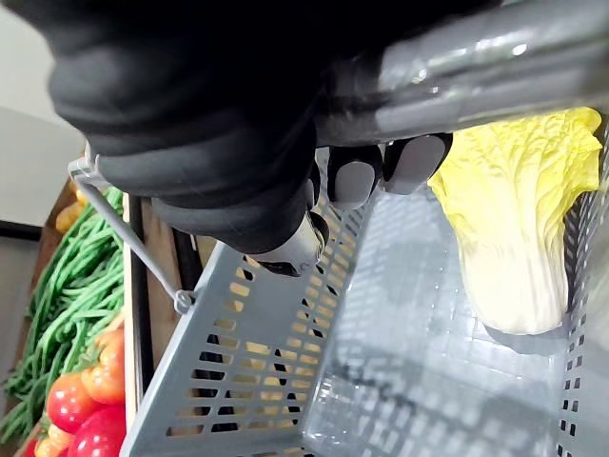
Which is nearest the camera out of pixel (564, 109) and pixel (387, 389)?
pixel (564, 109)
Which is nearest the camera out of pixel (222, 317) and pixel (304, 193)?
pixel (304, 193)
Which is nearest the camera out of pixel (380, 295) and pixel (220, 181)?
pixel (220, 181)
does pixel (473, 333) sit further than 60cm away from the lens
nope
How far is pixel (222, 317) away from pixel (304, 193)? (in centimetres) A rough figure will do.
19
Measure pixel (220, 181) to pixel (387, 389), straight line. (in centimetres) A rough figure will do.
29
